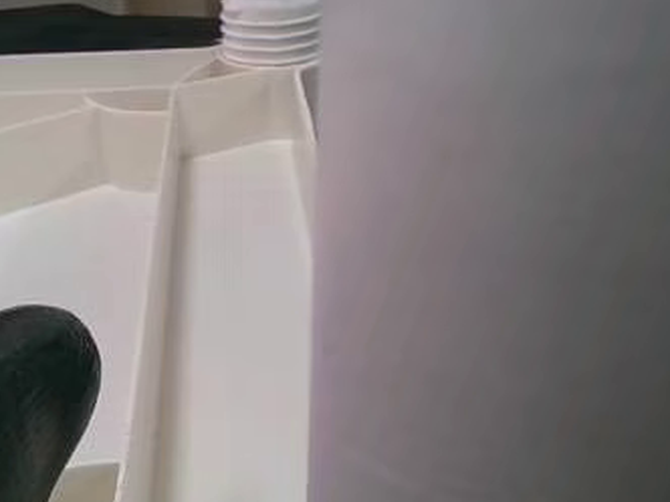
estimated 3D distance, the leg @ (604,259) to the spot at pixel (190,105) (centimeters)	29.3
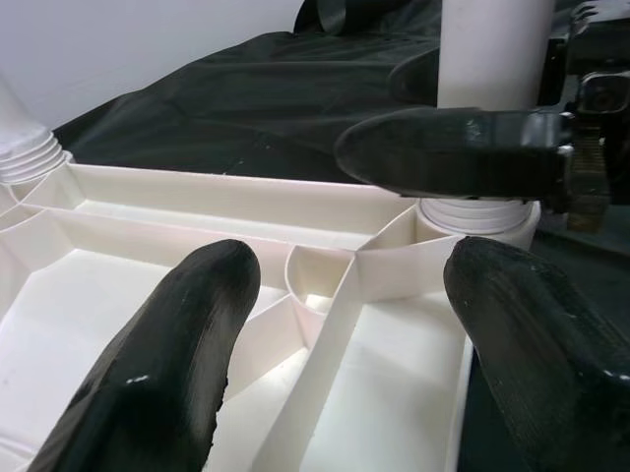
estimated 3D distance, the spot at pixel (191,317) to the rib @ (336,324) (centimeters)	10.5
